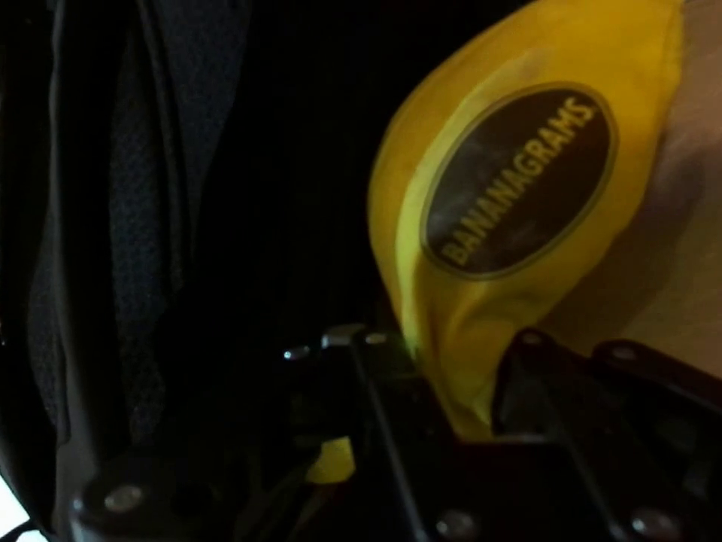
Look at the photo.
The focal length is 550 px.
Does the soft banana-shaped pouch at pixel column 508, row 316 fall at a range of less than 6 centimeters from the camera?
no

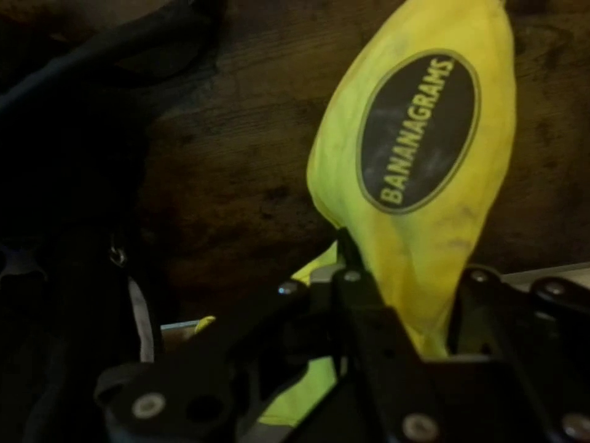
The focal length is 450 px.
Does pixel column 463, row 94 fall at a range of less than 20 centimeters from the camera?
yes

